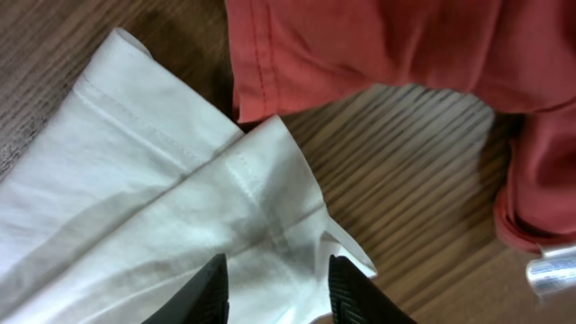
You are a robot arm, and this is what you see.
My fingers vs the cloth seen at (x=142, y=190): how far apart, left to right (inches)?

2.2 inches left

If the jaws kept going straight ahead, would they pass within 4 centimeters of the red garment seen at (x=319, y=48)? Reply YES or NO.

NO

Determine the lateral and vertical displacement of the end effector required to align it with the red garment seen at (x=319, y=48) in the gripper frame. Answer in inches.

0.4 inches right and 2.6 inches up

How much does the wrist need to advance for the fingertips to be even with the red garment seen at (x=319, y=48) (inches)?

0.7 inches

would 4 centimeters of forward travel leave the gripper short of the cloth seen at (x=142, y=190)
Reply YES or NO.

NO

